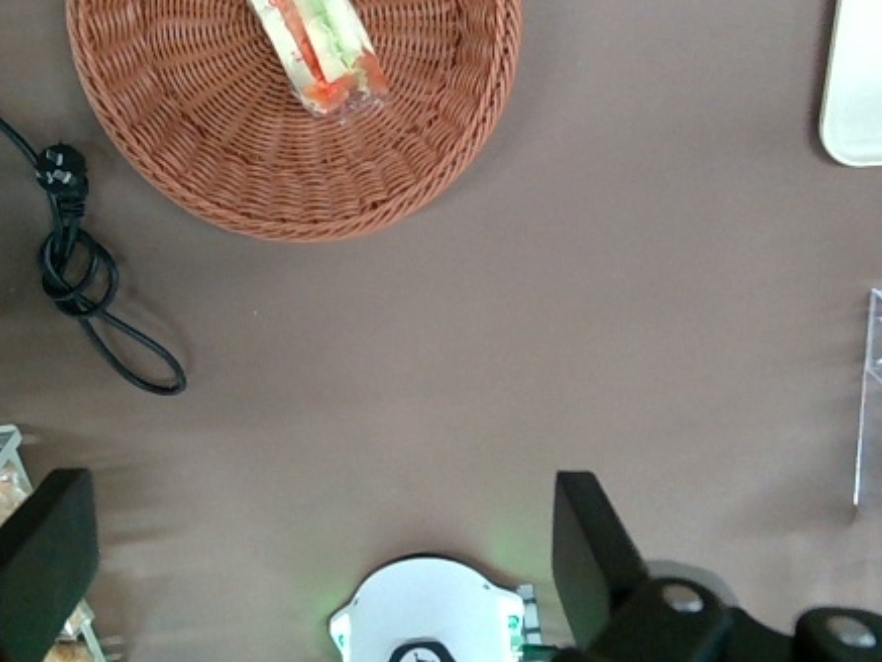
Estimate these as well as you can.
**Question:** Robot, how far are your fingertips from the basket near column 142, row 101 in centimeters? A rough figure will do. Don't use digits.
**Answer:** Forty-four centimetres.

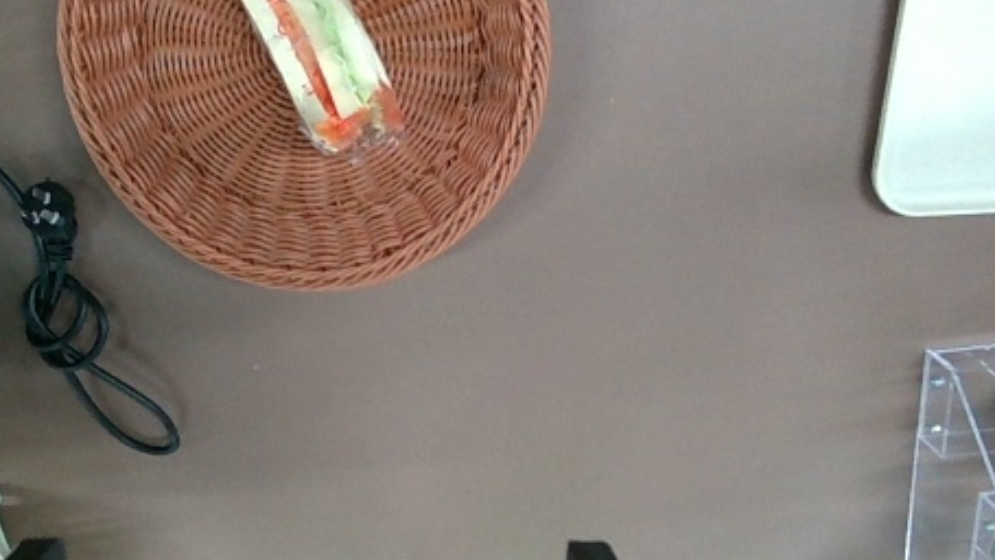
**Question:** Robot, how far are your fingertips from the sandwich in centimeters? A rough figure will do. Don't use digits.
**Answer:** Thirty-four centimetres.

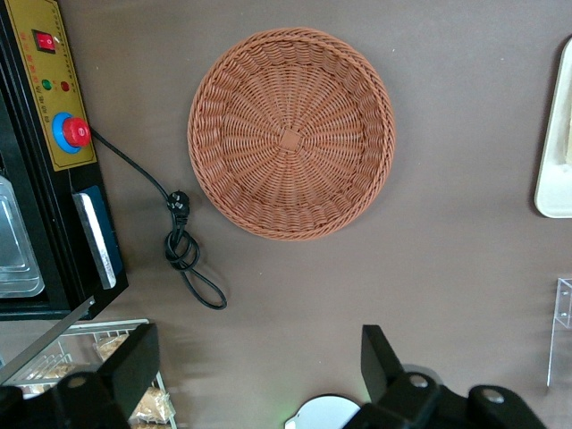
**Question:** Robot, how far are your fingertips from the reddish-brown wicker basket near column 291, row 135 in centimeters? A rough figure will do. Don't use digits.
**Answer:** Forty centimetres.

